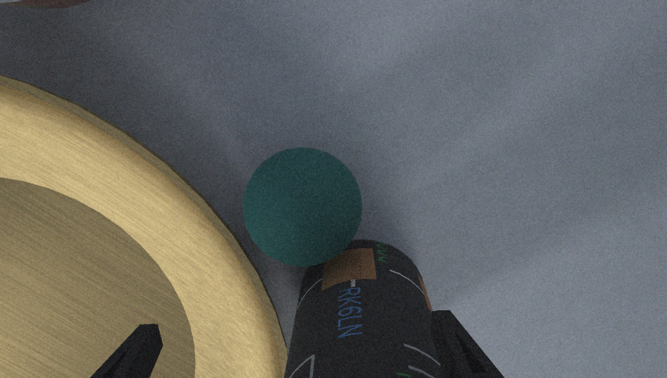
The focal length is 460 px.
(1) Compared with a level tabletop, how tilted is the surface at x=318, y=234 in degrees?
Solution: ~22 degrees.
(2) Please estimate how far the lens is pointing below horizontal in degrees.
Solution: ~72 degrees.
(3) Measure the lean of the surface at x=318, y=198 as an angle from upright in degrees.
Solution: ~55 degrees.
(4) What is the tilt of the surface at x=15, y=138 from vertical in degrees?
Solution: ~70 degrees.
